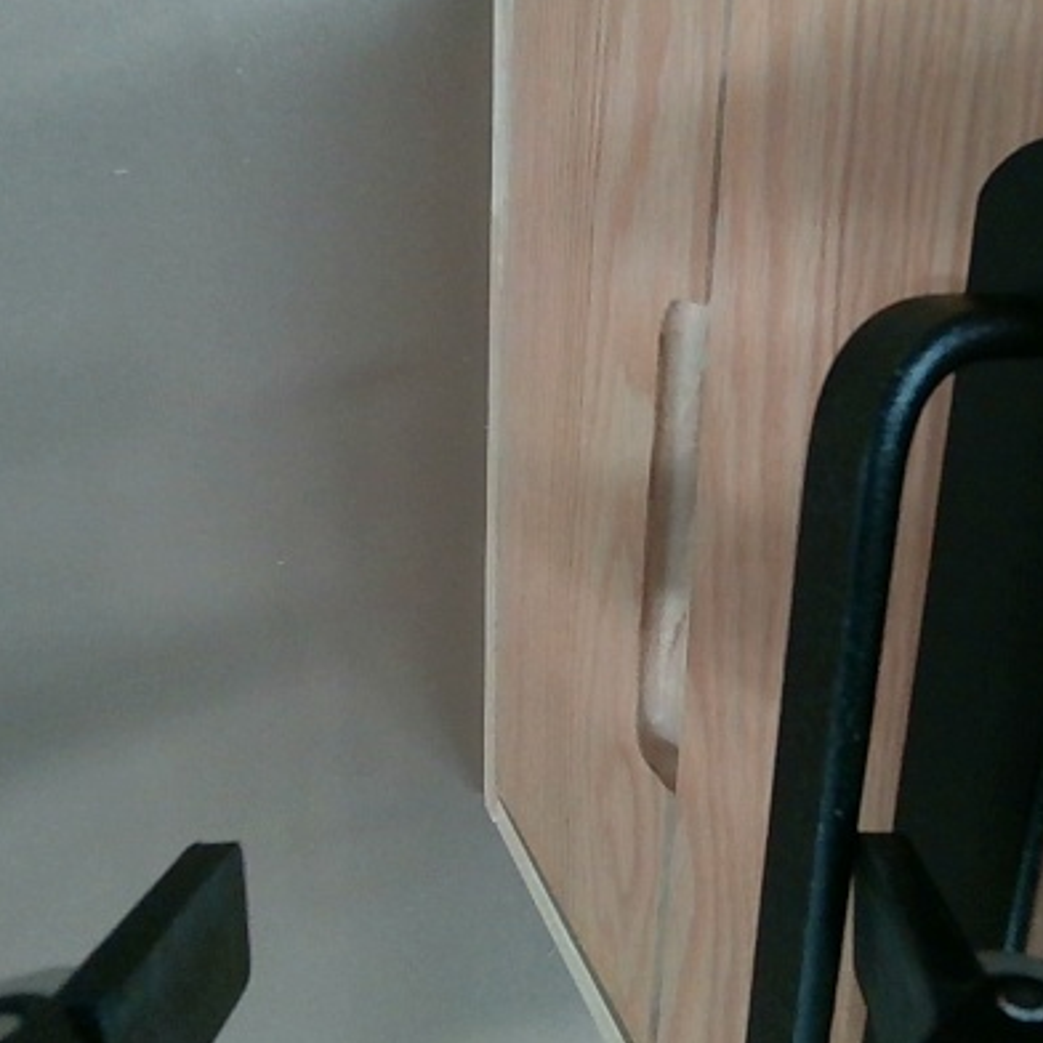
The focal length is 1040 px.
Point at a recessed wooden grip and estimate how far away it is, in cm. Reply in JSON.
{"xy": [671, 541], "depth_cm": 26.4}
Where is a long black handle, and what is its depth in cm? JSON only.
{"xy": [1012, 568], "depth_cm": 15.0}
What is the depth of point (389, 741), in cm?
40.5
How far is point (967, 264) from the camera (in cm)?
15.7
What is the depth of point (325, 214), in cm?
33.9
